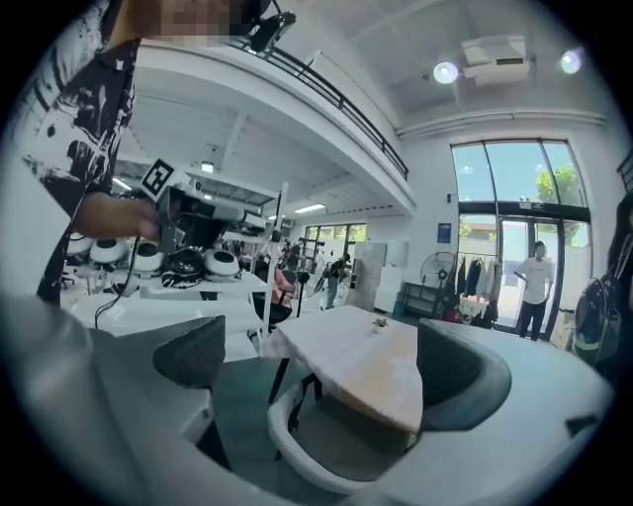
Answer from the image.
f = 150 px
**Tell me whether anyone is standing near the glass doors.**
Yes, a person in a light top and dark trousers is standing there.

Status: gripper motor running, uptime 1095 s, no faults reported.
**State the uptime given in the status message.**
1095 s

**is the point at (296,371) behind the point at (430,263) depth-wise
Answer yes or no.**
No.

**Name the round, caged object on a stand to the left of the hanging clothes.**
A standing fan.

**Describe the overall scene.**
This is a fisheye view of a bright, high-ceilinged white room with an upper level behind a dark railing. A cloth-covered table with chairs sits in the foreground, and equipment fills the left side. Several people are around the room, and tall glass doors and windows let in daylight at the right.

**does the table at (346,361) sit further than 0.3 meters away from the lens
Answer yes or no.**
Yes.

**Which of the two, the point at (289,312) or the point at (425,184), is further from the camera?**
The point at (425,184).

